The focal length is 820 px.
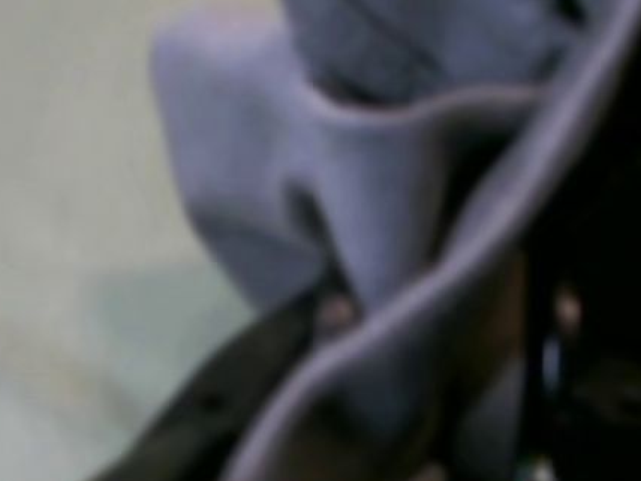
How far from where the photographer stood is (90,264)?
179mm

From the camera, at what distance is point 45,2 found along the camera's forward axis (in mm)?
190

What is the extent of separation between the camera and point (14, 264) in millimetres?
181

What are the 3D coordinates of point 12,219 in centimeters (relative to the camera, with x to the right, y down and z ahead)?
(-6.4, -0.4, 18.2)

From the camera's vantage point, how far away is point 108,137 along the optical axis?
18.4 centimetres

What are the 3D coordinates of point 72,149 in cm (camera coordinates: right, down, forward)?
(-5.1, -1.9, 18.4)

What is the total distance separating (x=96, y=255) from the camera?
0.179 m

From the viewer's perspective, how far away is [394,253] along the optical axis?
105 millimetres

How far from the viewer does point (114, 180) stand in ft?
0.598

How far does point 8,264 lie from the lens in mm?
181

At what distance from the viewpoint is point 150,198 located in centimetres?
18.1
